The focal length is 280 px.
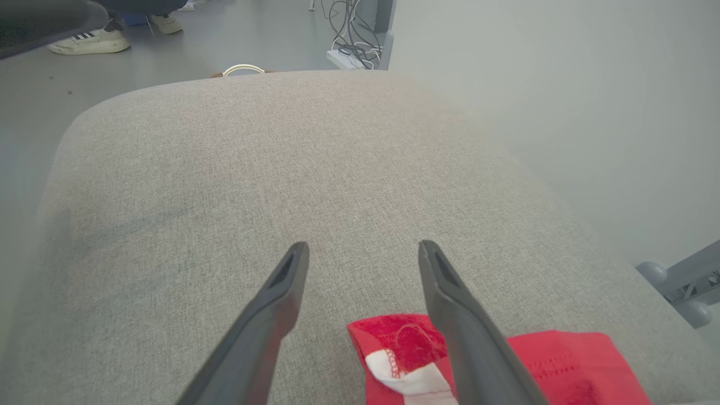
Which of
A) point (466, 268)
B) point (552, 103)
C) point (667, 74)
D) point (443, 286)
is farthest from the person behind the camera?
point (552, 103)

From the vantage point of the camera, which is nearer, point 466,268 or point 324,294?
point 324,294

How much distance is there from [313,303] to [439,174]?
198 mm

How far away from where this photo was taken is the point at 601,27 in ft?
1.344

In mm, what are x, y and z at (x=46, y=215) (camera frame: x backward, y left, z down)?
(-196, 233, 11)

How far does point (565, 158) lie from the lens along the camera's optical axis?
0.497 m

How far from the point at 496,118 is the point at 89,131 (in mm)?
666

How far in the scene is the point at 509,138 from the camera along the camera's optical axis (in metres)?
0.585

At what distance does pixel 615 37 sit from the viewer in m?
0.397

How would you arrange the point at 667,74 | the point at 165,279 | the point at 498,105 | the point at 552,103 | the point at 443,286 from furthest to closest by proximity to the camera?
the point at 498,105, the point at 552,103, the point at 667,74, the point at 165,279, the point at 443,286

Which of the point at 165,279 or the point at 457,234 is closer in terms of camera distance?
the point at 165,279

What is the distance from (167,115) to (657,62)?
62.4 centimetres

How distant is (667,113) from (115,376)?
2.101ft

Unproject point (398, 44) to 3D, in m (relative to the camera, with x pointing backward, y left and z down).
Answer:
(-0.839, -0.120, -0.479)

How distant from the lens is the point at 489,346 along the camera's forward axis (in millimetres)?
63

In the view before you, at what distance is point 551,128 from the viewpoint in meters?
0.506

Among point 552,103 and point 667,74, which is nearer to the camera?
point 667,74

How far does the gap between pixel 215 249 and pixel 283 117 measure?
17.5 cm

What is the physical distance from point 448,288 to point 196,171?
0.233 metres

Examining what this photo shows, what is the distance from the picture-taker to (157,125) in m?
0.267

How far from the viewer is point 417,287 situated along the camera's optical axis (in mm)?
208

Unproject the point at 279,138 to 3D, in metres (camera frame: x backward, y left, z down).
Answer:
(-0.285, 0.082, -0.065)

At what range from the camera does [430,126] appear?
1.197ft
